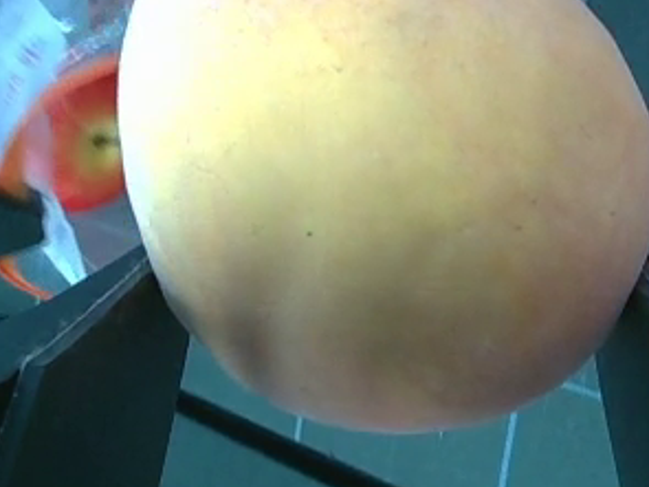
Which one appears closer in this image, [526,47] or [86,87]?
[526,47]

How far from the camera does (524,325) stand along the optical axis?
4.01 inches

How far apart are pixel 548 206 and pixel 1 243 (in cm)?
23.3

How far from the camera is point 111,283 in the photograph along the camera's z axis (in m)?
0.119

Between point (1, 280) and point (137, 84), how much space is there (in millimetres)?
504

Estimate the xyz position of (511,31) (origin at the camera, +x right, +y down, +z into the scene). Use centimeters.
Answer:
(2.2, -2.4, 9.6)

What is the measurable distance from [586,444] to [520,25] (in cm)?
27.6

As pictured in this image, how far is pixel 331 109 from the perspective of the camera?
0.094 meters

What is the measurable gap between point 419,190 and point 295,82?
18 mm

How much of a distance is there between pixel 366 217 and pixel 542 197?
20 mm

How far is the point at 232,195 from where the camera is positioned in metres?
0.099

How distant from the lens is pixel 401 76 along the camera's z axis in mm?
93

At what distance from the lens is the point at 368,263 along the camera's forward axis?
97 millimetres

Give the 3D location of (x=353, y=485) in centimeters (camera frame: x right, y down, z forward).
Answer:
(1.4, 11.1, 41.5)

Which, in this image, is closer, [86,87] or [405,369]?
[405,369]

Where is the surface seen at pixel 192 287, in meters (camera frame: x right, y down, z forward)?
(-0.016, 0.005, 0.110)

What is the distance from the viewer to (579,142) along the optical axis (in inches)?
3.84

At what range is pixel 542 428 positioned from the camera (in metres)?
0.351

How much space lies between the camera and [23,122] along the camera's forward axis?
29.3cm

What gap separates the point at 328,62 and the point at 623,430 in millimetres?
73

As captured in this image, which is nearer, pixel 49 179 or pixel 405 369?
pixel 405 369
